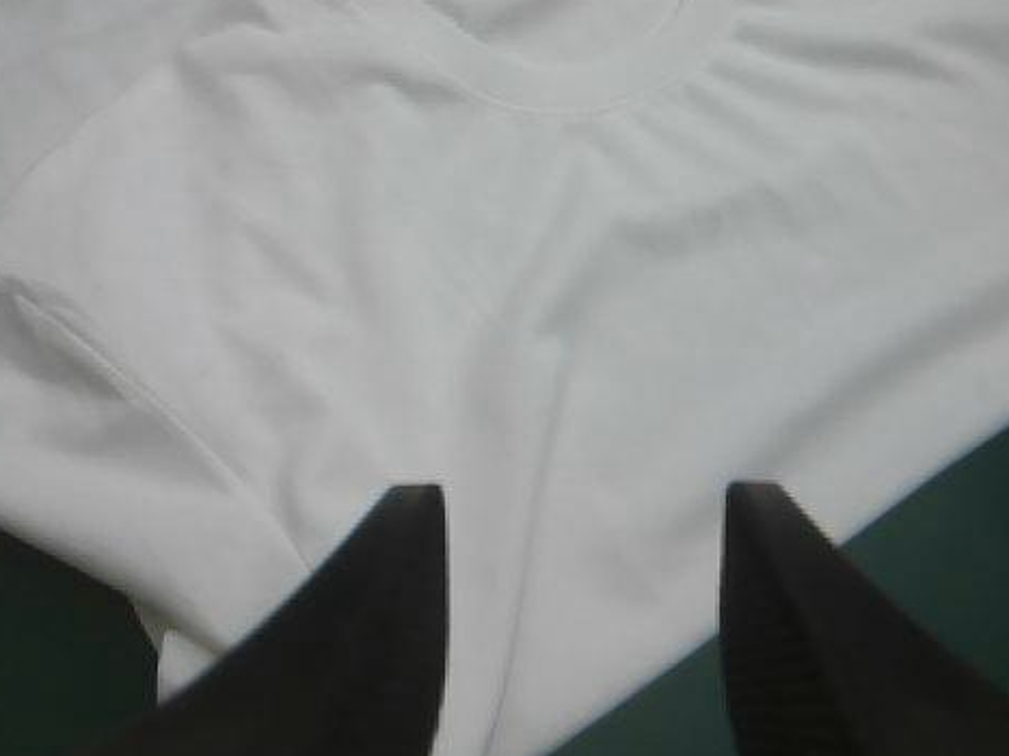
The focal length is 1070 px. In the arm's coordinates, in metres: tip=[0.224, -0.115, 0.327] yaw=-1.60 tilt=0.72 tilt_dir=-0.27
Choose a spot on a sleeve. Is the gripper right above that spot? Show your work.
Sleeve: pixel (22, 422)
Going straight down, the gripper lands at: (434, 617)
Offset right in the image ≈ -0.130 m
Offset up in the image ≈ 0.061 m
Image right, in the arm's axes = (cos(yaw), sin(yaw)) = (cos(-1.60), sin(-1.60)) = (-0.029, -1.000)
Image up, in the arm's axes = (-sin(yaw), cos(yaw)) = (1.000, -0.029)
Move = offset right * image right + offset up * image up = -0.130 * (-0.029, -1.000) + 0.061 * (1.000, -0.029) = (0.065, 0.128) m
Goal = tip + move = (0.224, -0.115) + (0.065, 0.128) = (0.289, 0.013) m
Distance to move = sqrt(0.065^2 + 0.128^2) = 0.144 m
Lined up (within 0.02 m)? 0.144 >= 0.02, so no
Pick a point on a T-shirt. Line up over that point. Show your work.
T-shirt: pixel (627, 167)
Going straight down, the gripper lands at: (434, 617)
Offset right in the image ≈ 0.071 m
Offset up in the image ≈ 0.167 m
Image right, in the arm's axes = (cos(yaw), sin(yaw)) = (cos(-1.60), sin(-1.60)) = (-0.029, -1.000)
Image up, in the arm's axes = (-sin(yaw), cos(yaw)) = (1.000, -0.029)
Move = offset right * image right + offset up * image up = 0.071 * (-0.029, -1.000) + 0.167 * (1.000, -0.029) = (0.165, -0.076) m
Goal = tip + move = (0.224, -0.115) + (0.165, -0.076) = (0.389, -0.191) m
Distance to move = sqrt(0.165^2 + (-0.076)^2) = 0.182 m
Lined up before moving (within 0.02 m)? 0.182 >= 0.02, so no
